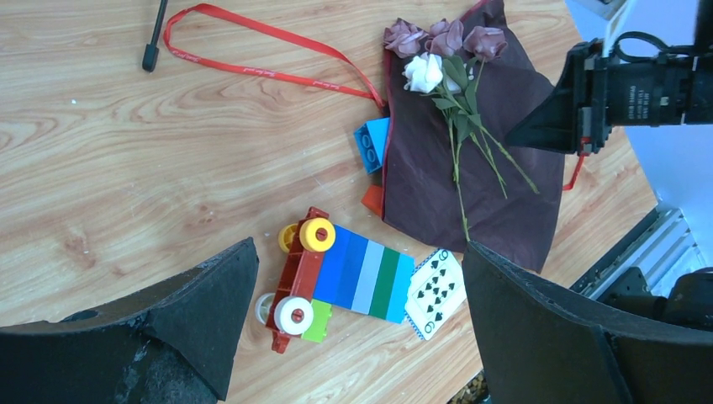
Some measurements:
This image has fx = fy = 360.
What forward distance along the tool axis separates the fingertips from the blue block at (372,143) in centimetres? 20 centimeters
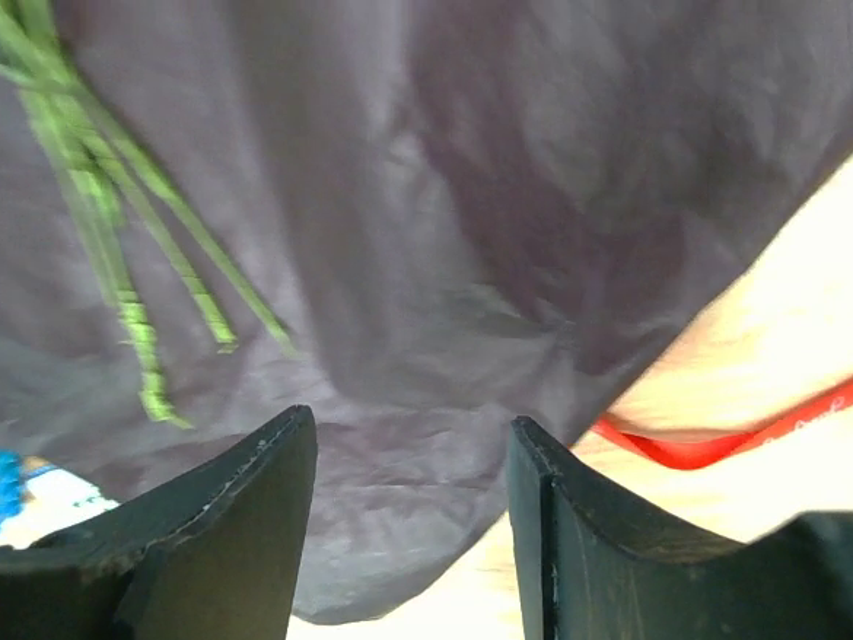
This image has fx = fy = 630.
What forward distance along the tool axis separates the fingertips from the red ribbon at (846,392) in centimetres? 1 centimeter
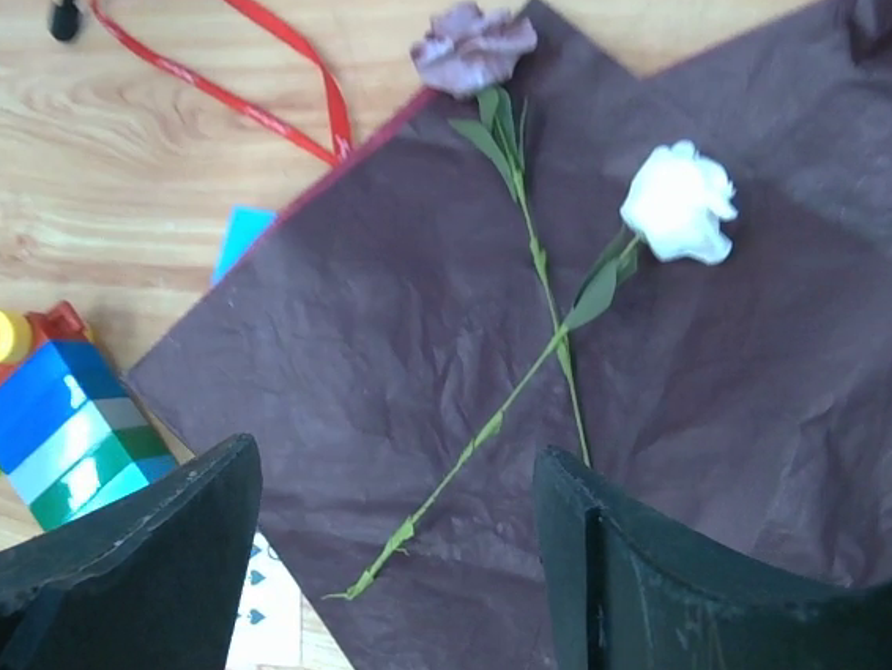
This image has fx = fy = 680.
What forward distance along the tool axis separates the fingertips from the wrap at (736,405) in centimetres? 8 centimeters
